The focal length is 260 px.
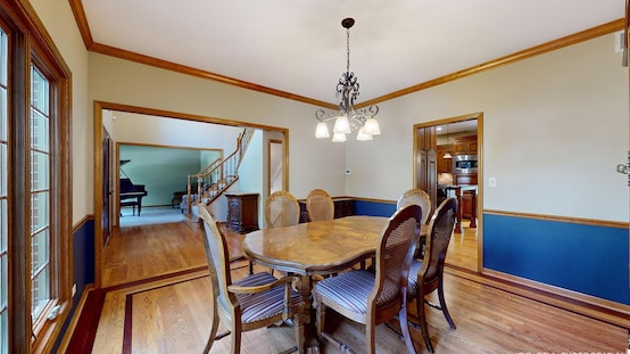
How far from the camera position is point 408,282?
1932 millimetres

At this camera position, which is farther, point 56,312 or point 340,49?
point 340,49

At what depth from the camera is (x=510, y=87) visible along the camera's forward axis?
119 inches

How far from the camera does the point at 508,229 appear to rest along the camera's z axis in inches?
121

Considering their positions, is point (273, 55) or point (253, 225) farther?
point (253, 225)

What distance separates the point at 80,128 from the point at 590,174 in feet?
15.6

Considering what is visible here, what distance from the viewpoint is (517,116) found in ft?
9.79

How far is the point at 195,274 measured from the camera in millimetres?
3077

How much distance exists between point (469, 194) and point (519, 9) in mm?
4895

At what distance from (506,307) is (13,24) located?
3907 mm

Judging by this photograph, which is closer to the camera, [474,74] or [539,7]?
[539,7]

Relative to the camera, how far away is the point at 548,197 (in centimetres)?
281

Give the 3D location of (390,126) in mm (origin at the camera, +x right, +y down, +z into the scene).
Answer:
(1217, -821, 4270)

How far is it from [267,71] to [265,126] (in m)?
0.89

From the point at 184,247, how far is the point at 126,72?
2.70m

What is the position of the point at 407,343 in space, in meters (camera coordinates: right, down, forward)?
(0.59, 1.07, 1.70)

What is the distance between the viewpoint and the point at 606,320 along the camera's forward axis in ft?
7.44

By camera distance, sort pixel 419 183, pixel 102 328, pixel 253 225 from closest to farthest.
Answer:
pixel 102 328
pixel 419 183
pixel 253 225

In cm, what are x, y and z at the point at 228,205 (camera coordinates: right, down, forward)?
(-203, 65, 589)

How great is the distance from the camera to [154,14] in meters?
2.12

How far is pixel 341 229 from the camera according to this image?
8.01 ft

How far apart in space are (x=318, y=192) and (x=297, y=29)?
182cm

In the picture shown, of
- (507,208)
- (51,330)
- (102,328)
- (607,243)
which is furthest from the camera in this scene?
(507,208)
